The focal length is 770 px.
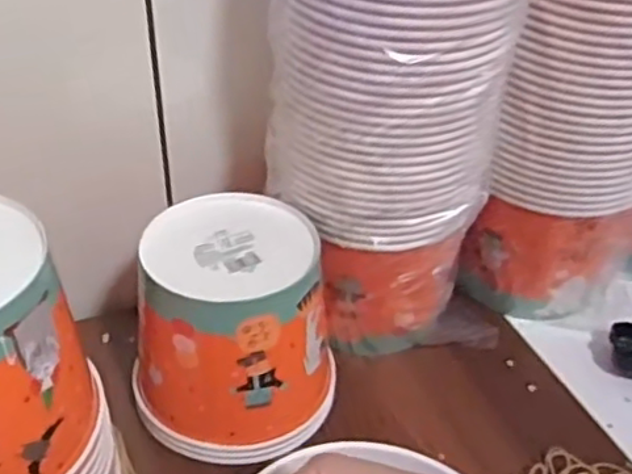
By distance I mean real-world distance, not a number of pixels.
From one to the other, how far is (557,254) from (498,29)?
237mm

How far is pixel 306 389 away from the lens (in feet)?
1.893

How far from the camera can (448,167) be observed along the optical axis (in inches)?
21.65

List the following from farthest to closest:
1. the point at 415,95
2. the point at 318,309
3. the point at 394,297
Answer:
the point at 394,297
the point at 318,309
the point at 415,95

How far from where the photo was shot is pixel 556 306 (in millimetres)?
718

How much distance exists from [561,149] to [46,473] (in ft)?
1.443

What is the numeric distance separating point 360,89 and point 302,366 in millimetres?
203

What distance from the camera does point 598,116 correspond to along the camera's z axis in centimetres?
58.9

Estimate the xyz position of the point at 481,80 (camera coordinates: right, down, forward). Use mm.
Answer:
(110, -103, 519)

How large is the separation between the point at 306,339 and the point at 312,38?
8.28 inches

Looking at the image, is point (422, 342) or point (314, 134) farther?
point (422, 342)

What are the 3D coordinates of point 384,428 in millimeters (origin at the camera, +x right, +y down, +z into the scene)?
(56, 159, 631)

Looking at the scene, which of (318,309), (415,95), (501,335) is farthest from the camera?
(501,335)

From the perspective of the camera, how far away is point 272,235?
1.904 feet

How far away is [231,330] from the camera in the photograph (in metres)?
0.521

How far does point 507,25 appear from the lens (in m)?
0.510

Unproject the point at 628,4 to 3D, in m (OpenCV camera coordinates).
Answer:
(0.212, -0.157, 0.533)

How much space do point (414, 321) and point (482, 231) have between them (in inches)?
4.06

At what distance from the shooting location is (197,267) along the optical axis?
1.794 ft

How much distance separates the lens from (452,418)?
646mm

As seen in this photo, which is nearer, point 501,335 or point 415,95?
point 415,95

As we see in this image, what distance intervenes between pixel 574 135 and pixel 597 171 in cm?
4.0

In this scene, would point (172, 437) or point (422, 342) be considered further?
point (422, 342)
